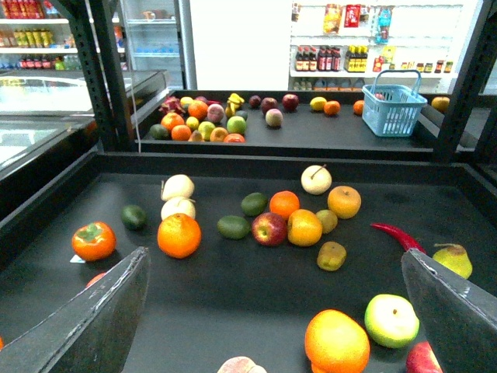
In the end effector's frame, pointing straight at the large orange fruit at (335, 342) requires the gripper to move down.
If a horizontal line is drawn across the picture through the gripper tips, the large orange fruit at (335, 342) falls below it.
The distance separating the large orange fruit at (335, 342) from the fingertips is 42.2 cm.
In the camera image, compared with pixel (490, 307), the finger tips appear higher.
